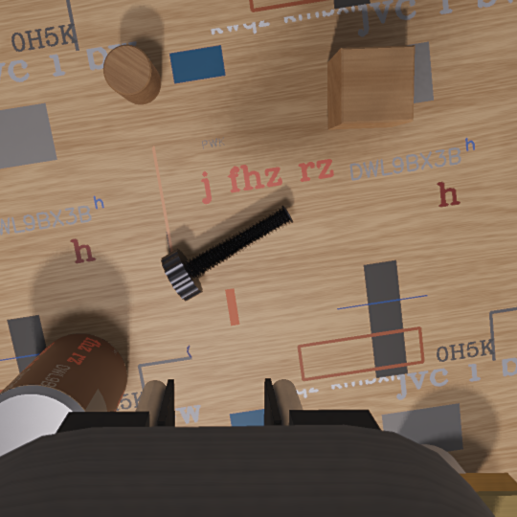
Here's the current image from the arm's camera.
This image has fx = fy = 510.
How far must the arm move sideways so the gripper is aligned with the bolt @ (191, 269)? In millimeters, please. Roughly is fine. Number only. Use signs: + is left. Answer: +21
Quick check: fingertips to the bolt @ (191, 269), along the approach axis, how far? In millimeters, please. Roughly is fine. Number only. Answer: 252
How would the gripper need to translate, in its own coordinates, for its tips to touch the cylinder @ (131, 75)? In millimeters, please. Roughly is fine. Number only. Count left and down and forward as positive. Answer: [+57, -123, +227]
